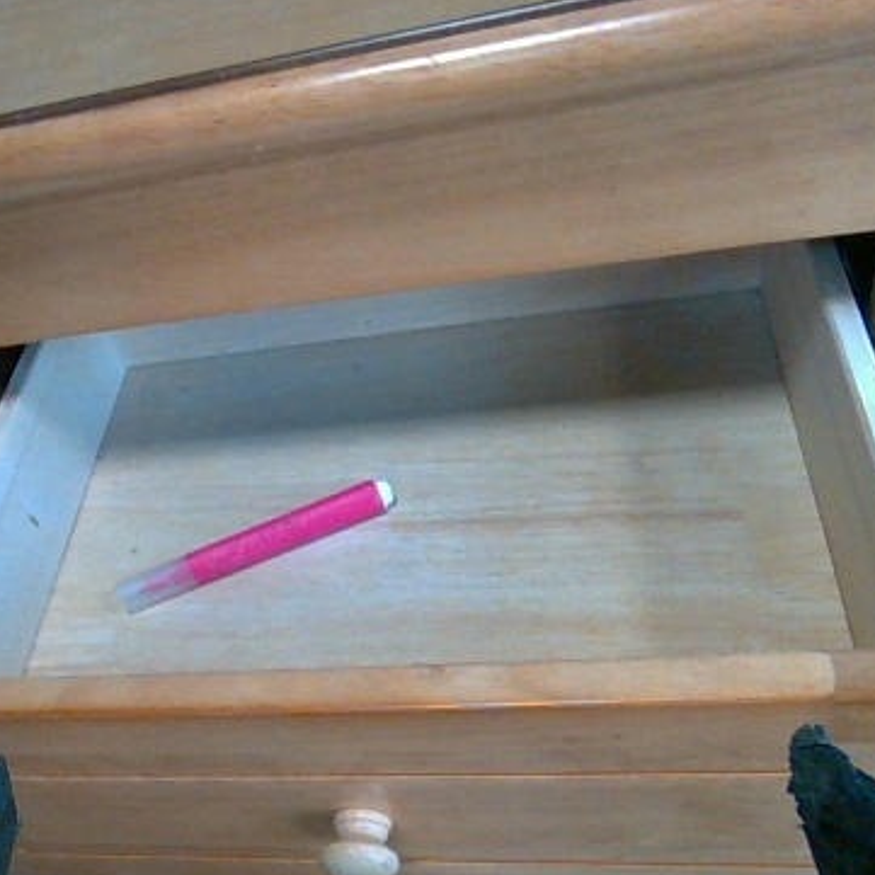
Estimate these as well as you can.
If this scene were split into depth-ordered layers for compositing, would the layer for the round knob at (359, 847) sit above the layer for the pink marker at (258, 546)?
yes

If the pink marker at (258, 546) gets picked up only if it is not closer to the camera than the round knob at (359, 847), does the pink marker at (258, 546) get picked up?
yes

